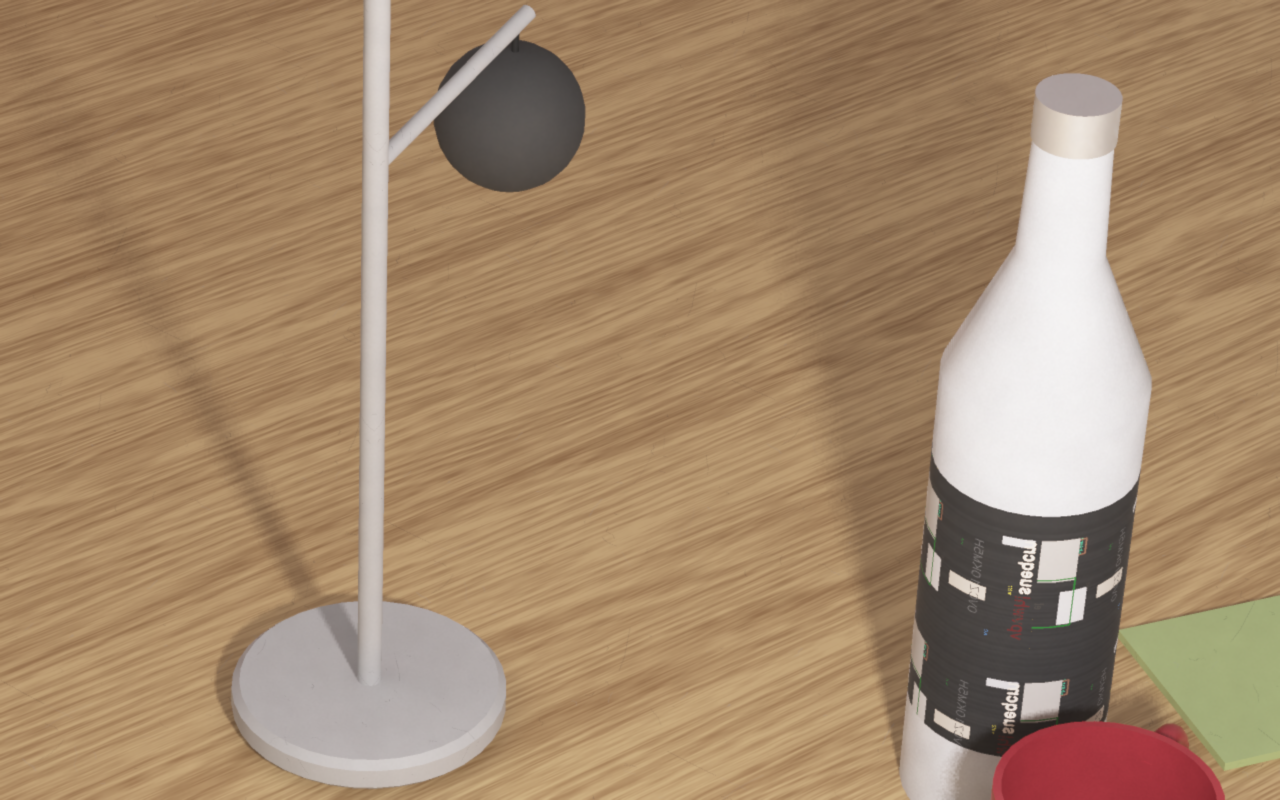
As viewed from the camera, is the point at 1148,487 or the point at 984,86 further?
the point at 984,86

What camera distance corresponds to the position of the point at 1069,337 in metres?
1.48

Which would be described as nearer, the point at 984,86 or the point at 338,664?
the point at 338,664

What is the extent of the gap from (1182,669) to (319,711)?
0.34 meters

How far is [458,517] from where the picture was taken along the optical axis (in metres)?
1.75

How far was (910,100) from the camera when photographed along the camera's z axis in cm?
205.1

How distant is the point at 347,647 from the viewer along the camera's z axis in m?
1.65

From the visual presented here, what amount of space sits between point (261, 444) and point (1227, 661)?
415mm

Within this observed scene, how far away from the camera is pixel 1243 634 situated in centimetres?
169.7

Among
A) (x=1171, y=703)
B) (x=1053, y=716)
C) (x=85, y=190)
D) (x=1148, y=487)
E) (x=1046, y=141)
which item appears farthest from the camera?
(x=85, y=190)

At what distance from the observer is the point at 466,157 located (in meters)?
1.56

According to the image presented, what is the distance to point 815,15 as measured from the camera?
6.948 ft

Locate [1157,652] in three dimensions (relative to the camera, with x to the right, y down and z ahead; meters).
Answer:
(0.206, 0.101, 1.684)

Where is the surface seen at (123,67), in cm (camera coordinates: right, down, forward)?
(-25.0, -16.1, 204.3)

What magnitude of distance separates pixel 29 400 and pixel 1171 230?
0.54 metres

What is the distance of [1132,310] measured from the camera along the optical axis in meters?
1.90

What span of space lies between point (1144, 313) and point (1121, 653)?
0.26m

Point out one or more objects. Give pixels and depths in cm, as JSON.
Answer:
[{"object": "bottle", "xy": [1030, 473], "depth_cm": 149.5}]
